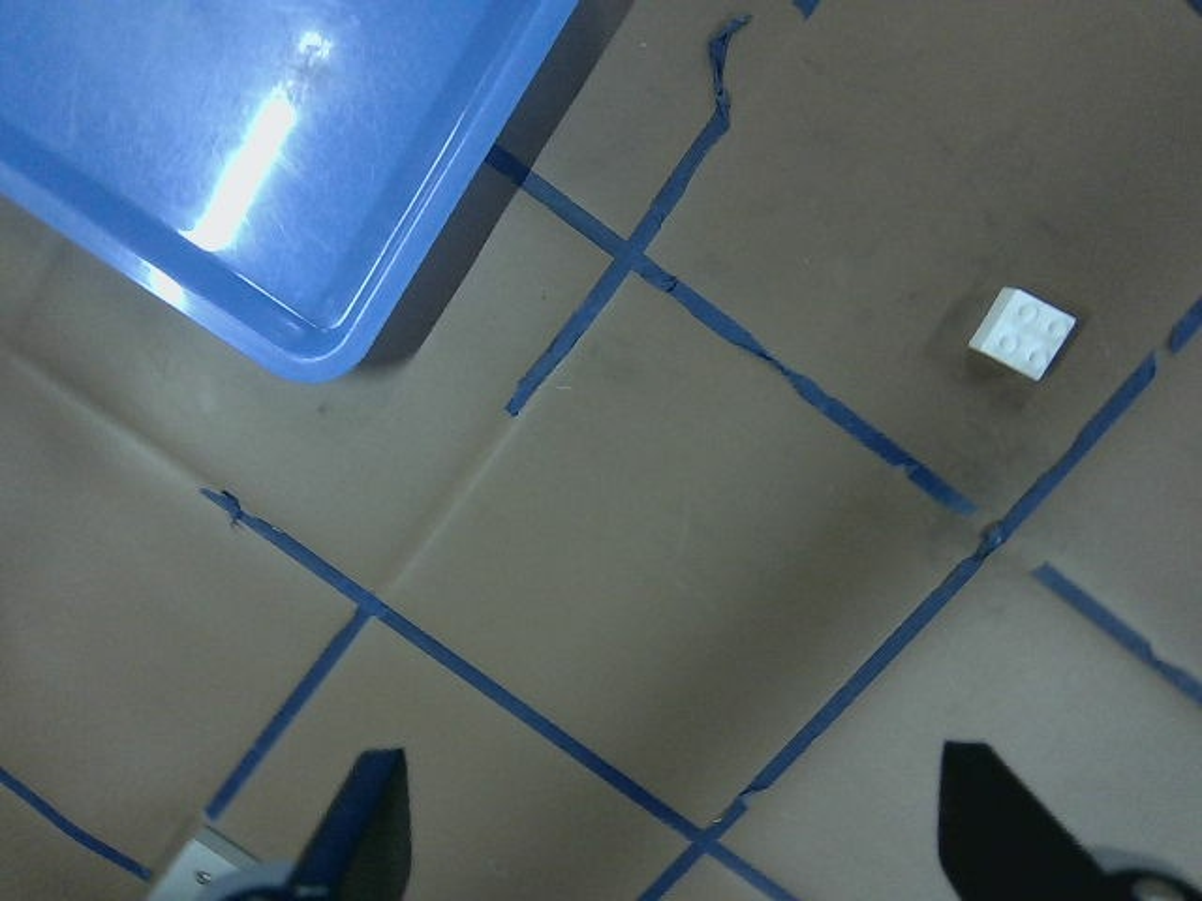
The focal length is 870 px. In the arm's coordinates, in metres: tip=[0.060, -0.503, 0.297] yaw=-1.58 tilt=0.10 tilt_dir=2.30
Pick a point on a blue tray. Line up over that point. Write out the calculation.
Blue tray: at (269, 160)
Where the gripper would land: (672, 457)
Gap right in the picture ≈ -0.198 m
Gap up in the picture ≈ 0.155 m
Picture right, in the arm's axes = (cos(yaw), sin(yaw)) = (cos(-1.58), sin(-1.58)) = (-0.009, -1.000)
Picture up, in the arm's axes = (-sin(yaw), cos(yaw)) = (1.000, -0.009)
Move = gap right × picture right + gap up × picture up = -0.198 × (-0.009, -1.000) + 0.155 × (1.000, -0.009) = (0.157, 0.197) m
Target = tip + move = (0.060, -0.503) + (0.157, 0.197) = (0.217, -0.306) m
Length of the move = √(0.157² + 0.197²) = 0.252 m
Lined up before the move (within 0.02 m)? 0.252 ≥ 0.02, so no
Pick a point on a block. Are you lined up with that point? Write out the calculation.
Block: at (1024, 329)
Where the gripper would land: (672, 457)
Gap right in the picture ≈ 0.164 m
Gap up in the picture ≈ 0.064 m
Picture right, in the arm's axes = (cos(yaw), sin(yaw)) = (cos(-1.58), sin(-1.58)) = (-0.009, -1.000)
Picture up, in the arm's axes = (-sin(yaw), cos(yaw)) = (1.000, -0.009)
Move = gap right × picture right + gap up × picture up = 0.164 × (-0.009, -1.000) + 0.064 × (1.000, -0.009) = (0.063, -0.165) m
Target = tip + move = (0.060, -0.503) + (0.063, -0.165) = (0.123, -0.668) m
Length of the move = √(0.063² + (-0.165)²) = 0.177 m
Lined up (within 0.02 m)? 0.177 ≥ 0.02, so no
